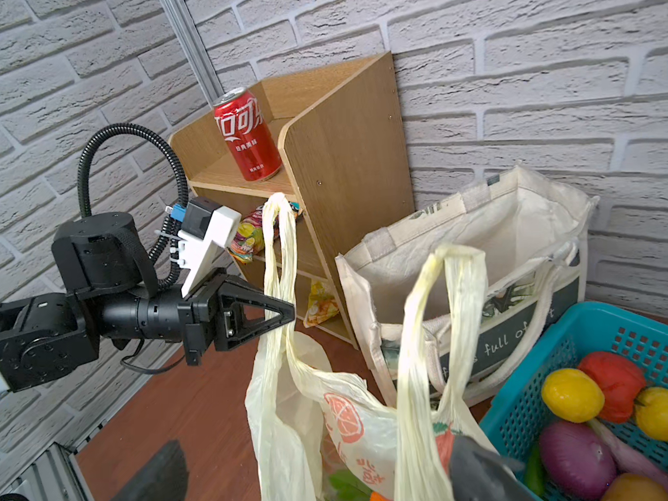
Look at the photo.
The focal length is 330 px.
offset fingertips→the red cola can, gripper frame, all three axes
Left: 3.7 in / up: 1.8 in / forward: 16.7 in.

